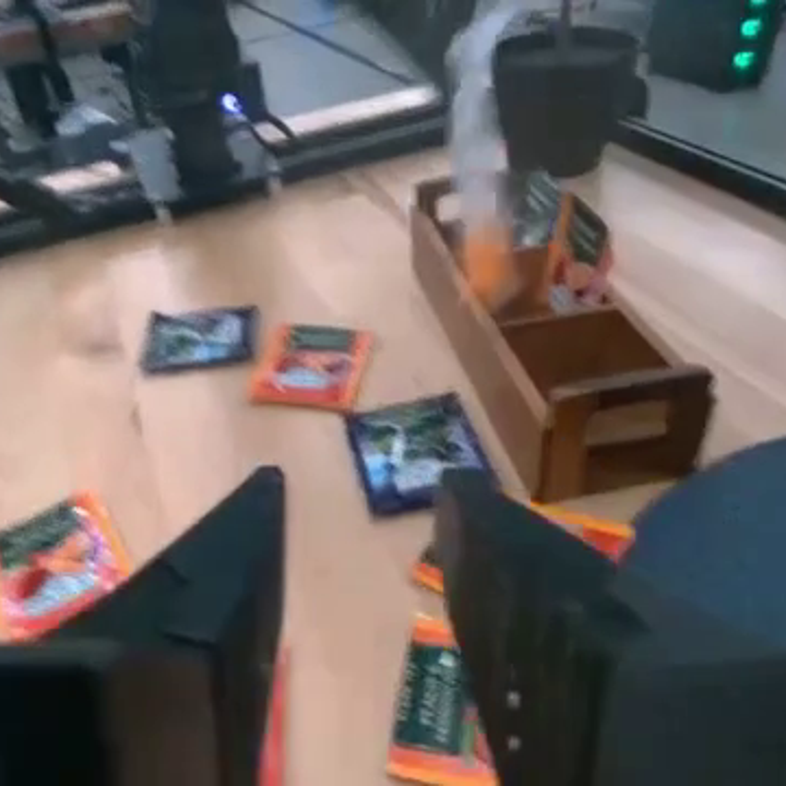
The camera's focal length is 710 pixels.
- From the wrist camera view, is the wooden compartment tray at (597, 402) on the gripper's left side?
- no
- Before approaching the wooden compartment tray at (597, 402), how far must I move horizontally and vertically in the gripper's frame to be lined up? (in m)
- It's 0.115 m right and 0.056 m down in the gripper's frame.
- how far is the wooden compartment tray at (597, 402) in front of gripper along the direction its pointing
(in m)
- Around 0.186 m to go.
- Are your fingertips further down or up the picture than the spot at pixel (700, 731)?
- The fingertips are further up in the picture.
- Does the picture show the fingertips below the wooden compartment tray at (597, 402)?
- Yes.
